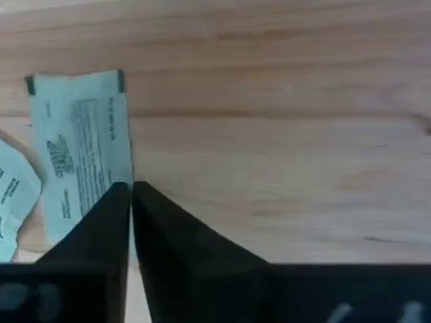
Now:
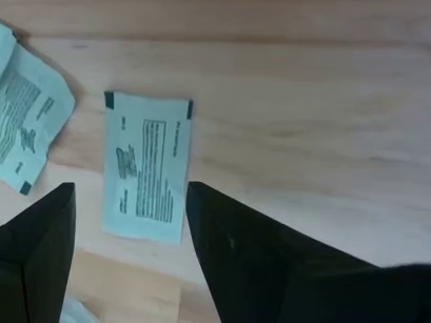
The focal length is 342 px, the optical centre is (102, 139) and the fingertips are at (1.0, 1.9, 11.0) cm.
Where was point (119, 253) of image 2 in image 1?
out of view
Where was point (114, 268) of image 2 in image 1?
out of view
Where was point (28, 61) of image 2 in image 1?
out of view
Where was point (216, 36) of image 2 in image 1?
[180, 111]
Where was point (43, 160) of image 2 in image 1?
[13, 246]
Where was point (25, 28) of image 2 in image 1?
out of view
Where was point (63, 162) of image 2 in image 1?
[35, 249]
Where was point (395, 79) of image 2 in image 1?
[382, 152]
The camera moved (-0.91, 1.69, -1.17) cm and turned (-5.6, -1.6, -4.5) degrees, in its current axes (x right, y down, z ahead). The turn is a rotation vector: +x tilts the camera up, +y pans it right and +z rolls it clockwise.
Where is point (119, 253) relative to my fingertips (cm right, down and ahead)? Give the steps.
In image 1: out of view, so can't triangulate
Estimated depth ≈ 15.2 cm
Right of the camera = (x − centre x) × depth ÷ focal length = (119 − 102) × 15.2 ÷ 342 = 0.8 cm
Down from the camera = (y − centre y) × depth ÷ focal length = (253 − 139) × 15.2 ÷ 342 = 5.1 cm
Offset = (right, down, depth) − fingertips = (0.8, 5.1, 15.2) − (1.0, 1.9, 11.0) = (-0.2, 3.2, 4.2) cm
Between the fingers? no
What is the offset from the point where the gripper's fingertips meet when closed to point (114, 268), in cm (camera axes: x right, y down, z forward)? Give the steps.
In image 1: out of view, so can't triangulate
Estimated depth ≈ 15.6 cm
Right of the camera = (x − centre x) × depth ÷ focal length = (114 − 102) × 15.6 ÷ 342 = 0.5 cm
Down from the camera = (y − centre y) × depth ÷ focal length = (268 − 139) × 15.6 ÷ 342 = 5.9 cm
Offset = (right, down, depth) − fingertips = (0.5, 5.9, 15.6) − (1.0, 1.9, 11.0) = (-0.5, 4.0, 4.6) cm
Between the fingers? no
